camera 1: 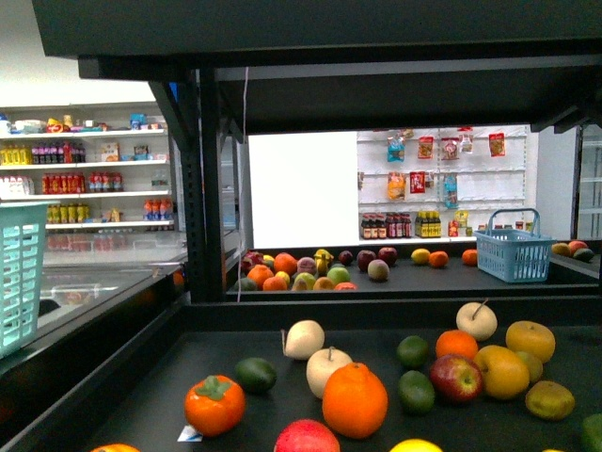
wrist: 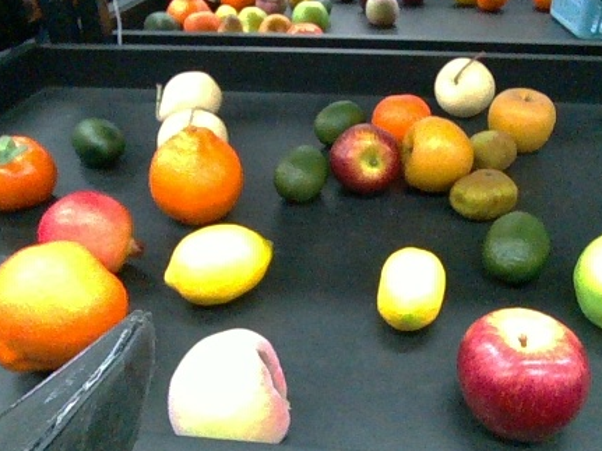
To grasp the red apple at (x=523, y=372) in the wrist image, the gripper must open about 0.081 m.
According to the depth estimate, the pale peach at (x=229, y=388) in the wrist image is 0.335 m from the camera.
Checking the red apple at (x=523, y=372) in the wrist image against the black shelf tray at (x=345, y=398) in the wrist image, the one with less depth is the red apple.
